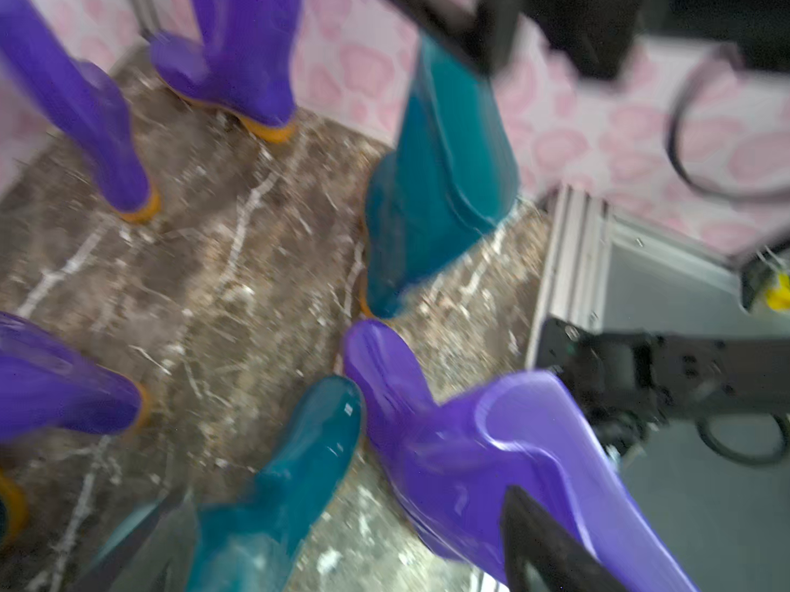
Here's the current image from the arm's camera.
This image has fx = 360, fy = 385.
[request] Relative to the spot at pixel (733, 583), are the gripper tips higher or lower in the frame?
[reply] higher
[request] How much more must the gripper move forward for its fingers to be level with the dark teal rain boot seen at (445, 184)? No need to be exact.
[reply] 7 in
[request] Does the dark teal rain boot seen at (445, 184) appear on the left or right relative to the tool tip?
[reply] right
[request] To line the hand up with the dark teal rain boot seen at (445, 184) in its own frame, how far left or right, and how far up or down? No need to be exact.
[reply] 2 in right and 2 in up
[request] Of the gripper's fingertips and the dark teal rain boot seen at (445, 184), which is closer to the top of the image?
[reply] the dark teal rain boot seen at (445, 184)
